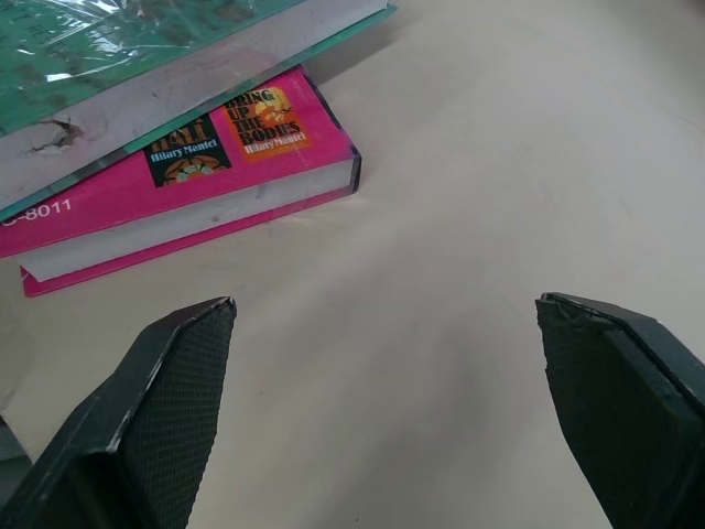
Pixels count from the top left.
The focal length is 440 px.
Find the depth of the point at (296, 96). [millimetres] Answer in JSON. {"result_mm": 204}
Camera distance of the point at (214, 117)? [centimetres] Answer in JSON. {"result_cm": 19.2}
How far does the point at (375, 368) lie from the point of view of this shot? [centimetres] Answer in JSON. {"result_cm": 16.1}
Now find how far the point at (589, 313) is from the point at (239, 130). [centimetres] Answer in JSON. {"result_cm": 15.9}
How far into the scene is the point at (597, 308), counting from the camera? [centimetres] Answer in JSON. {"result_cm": 8.1}
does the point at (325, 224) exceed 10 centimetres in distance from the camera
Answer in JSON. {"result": true}
